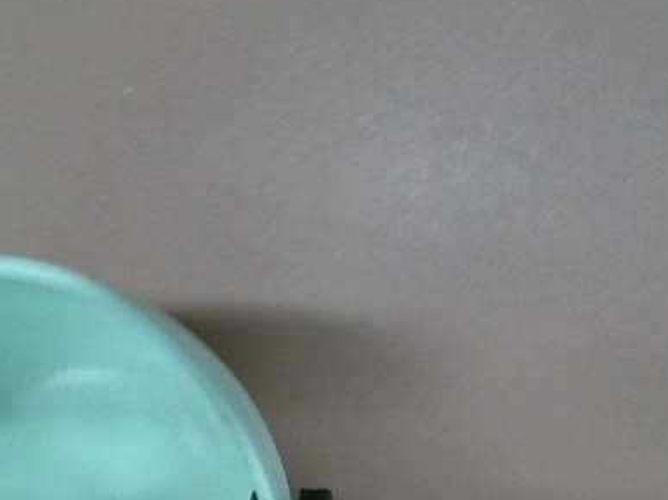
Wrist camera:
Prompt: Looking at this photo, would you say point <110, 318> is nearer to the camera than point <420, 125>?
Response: Yes.

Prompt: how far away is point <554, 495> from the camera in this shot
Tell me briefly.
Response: About 19.7 cm.

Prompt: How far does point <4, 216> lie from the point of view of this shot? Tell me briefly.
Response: 19.3 cm, roughly.

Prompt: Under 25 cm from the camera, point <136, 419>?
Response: Yes.

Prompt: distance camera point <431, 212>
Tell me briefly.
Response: Somewhere near 19.8 cm.

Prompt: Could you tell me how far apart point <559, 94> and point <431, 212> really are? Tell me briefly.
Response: Close to 5.2 cm.

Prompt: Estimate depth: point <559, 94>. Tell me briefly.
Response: The camera is 20.1 cm from point <559, 94>.

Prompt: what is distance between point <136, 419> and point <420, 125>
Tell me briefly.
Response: Straight line: 11.5 cm.

